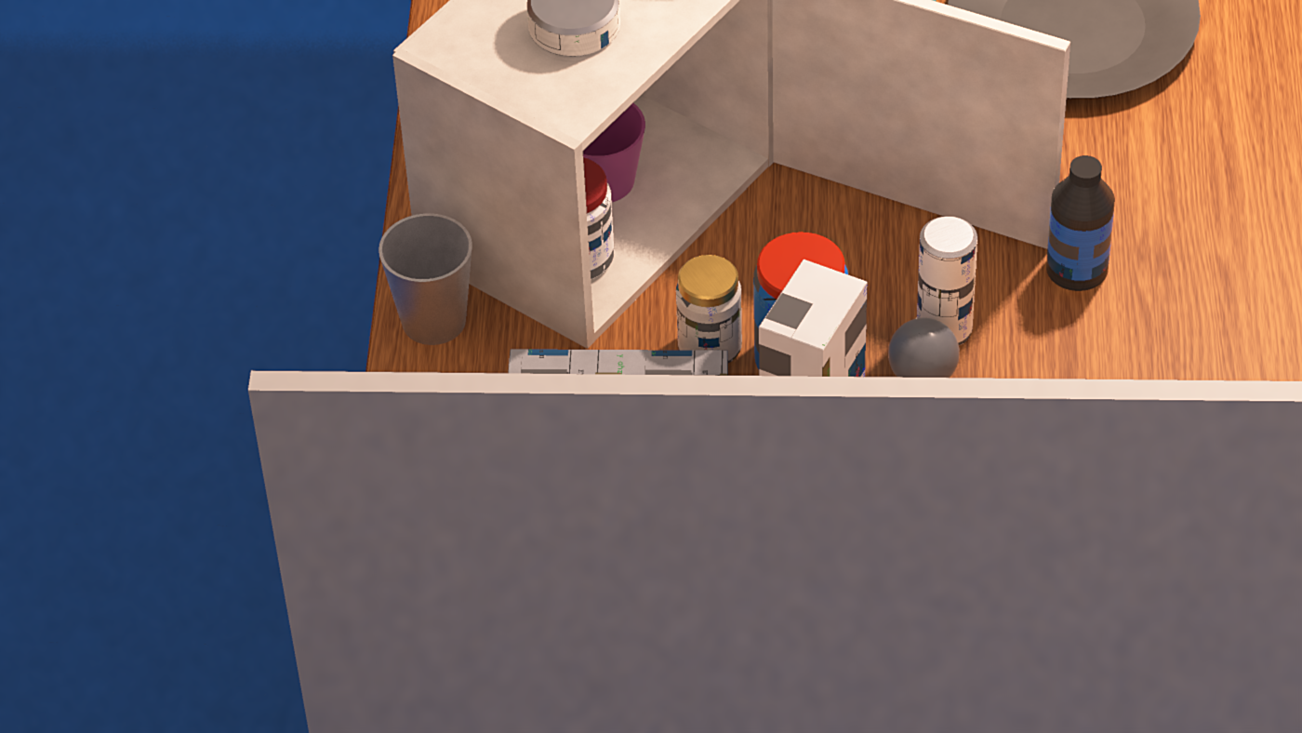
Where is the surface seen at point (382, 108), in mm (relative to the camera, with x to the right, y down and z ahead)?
(-372, -358, 4943)

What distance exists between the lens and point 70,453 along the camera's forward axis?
179.09 inches

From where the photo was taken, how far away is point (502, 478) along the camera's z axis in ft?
9.29

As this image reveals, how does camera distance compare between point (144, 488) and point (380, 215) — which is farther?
point (380, 215)

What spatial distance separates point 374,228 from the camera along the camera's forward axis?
15.725 feet

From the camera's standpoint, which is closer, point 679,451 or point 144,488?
point 679,451

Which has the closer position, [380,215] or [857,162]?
[857,162]

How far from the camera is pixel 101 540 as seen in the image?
4.45 metres

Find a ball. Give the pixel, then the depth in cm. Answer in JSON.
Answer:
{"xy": [923, 350], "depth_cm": 329.9}

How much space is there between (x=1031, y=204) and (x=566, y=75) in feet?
1.59

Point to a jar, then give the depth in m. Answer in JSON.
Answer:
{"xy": [709, 306], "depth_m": 3.303}

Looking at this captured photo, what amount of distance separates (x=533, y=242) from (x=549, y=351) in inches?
4.05

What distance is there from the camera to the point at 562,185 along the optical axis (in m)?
3.24

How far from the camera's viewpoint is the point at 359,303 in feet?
15.43

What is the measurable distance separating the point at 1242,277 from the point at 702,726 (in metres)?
0.74

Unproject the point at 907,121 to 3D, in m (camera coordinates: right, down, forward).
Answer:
(0.246, -0.235, 3.416)

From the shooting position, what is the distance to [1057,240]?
3.38 metres

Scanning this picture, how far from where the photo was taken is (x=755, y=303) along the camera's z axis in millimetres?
3300

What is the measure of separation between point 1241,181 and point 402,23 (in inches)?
72.03
